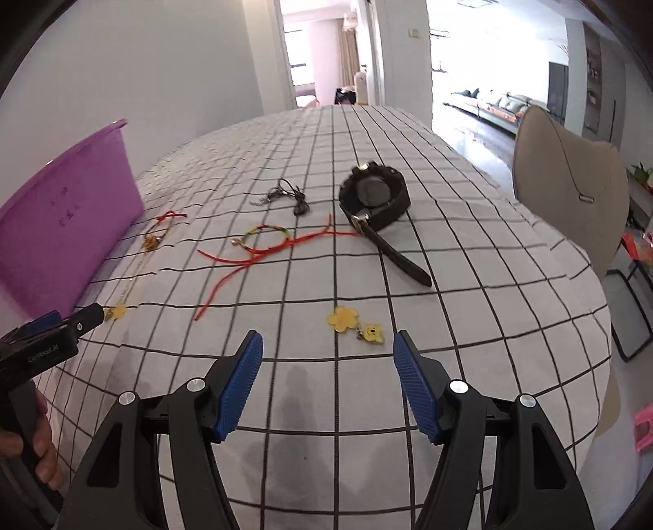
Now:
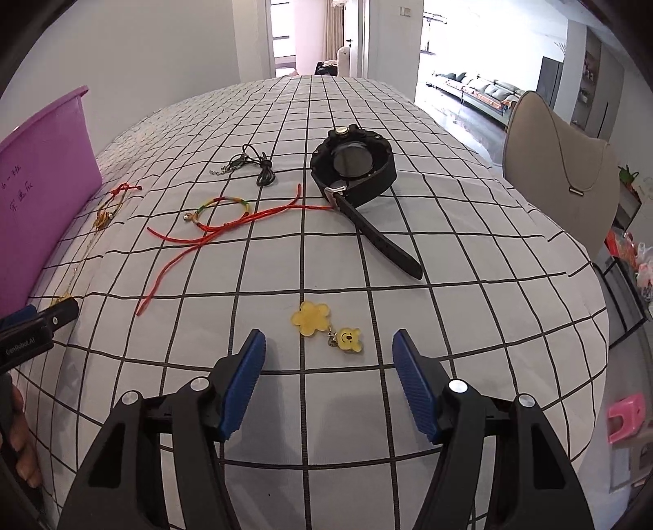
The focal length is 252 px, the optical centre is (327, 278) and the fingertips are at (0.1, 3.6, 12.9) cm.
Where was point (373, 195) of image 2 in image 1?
[391, 221]
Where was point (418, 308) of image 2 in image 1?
[429, 309]
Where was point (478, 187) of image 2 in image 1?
[485, 206]
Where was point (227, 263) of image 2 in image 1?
[273, 279]
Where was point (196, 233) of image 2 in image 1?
[245, 255]
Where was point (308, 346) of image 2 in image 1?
[341, 339]
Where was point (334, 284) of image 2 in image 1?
[361, 293]
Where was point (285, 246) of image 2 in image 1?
[320, 265]
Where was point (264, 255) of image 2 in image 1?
[303, 272]
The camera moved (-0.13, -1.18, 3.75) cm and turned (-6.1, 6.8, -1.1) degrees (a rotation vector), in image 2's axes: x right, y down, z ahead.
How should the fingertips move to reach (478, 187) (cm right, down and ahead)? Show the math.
Same point in image 1: (485, 206)
Lens distortion: too large to triangulate
Depth ≈ 22.0 cm
Right of the camera ≈ 16.1 cm
Down from the camera ≈ -9.7 cm
Offset = (right, down, depth) − fingertips = (16.1, -9.7, 22.0) − (0.1, 3.6, 12.9) = (16.0, -13.3, 9.1) cm
If I closed now, would that point be between the fingertips? no
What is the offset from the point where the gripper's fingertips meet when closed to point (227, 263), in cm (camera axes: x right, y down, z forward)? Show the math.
Same point in image 1: (273, 279)
Lens distortion: too large to triangulate
Depth ≈ 15.7 cm
Right of the camera ≈ -6.6 cm
Down from the camera ≈ -1.0 cm
Offset = (right, down, depth) − fingertips = (-6.6, -1.0, 15.7) − (0.1, 3.6, 12.9) = (-6.7, -4.6, 2.8) cm
If I closed now, would that point be between the fingertips? no
